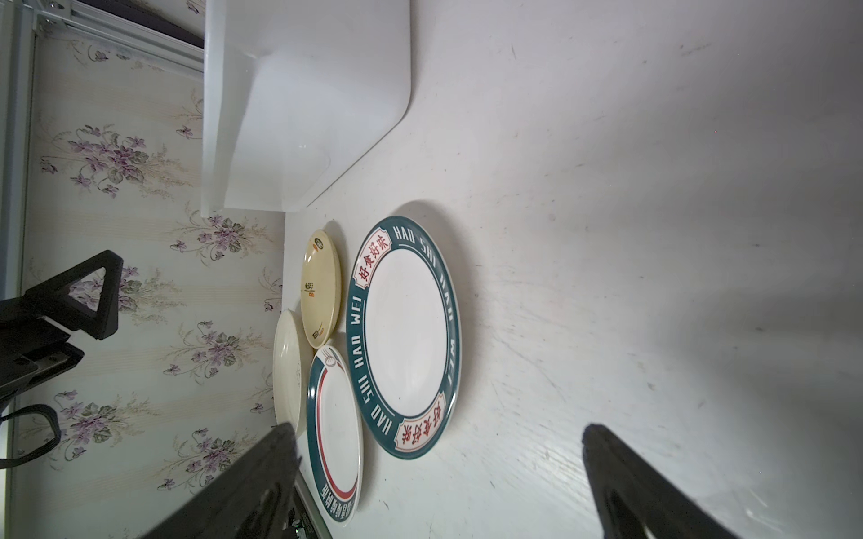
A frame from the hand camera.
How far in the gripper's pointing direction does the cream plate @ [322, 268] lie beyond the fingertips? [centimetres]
Ignoring sideways offset, the cream plate @ [322, 268] is ahead of the fingertips along the tool axis by 33 cm.
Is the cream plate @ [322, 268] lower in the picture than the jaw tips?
No.
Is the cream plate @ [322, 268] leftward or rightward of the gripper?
The cream plate @ [322, 268] is positioned to the gripper's left.
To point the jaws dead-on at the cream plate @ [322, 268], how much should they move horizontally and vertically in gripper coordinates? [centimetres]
The alignment correction needed for the cream plate @ [322, 268] in the gripper's own frame is 17 cm to the left and 11 cm down.
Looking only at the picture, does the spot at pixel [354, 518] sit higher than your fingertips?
No.
